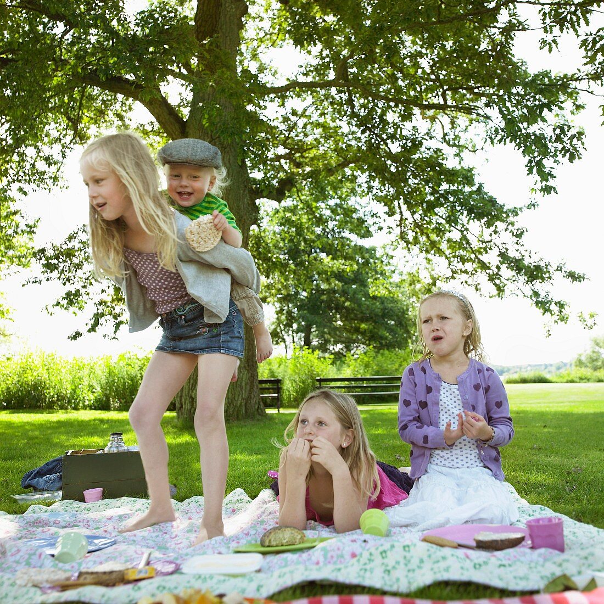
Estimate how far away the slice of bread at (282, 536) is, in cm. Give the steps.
Edge pixels: (260, 538), (305, 535)
Real size parallel to the image plane ≈ 18.2 cm
Size in the image = √((305 - 260)² + (538 - 535)²) = 45 px
Focal length ≈ 630 px
Depth = focal length × real size / size in the image = 630 × 18.2 / 45 = 254.8 cm
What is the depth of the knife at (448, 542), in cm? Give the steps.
Edge pixels: (424, 535), (473, 548)
Real size parallel to the image plane ≈ 19.6 cm
Size in the image = √((473 - 424)² + (548 - 535)²) = 51 px
Depth = focal length × real size / size in the image = 630 × 19.6 / 51 = 242.1 cm
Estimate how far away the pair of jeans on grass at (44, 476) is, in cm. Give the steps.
Edge pixels: (21, 479), (62, 479)
Real size parallel to the image plane ≈ 29.8 cm
Size in the image = 62 - 21 = 41 px
Depth = focal length × real size / size in the image = 630 × 29.8 / 41 = 457.9 cm
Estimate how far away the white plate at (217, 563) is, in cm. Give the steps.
Edge pixels: (182, 566), (262, 563)
Real size parallel to the image plane ≈ 28.6 cm
Size in the image = √((262 - 182)² + (566 - 563)²) = 80 px
Depth = focal length × real size / size in the image = 630 × 28.6 / 80 = 225.2 cm
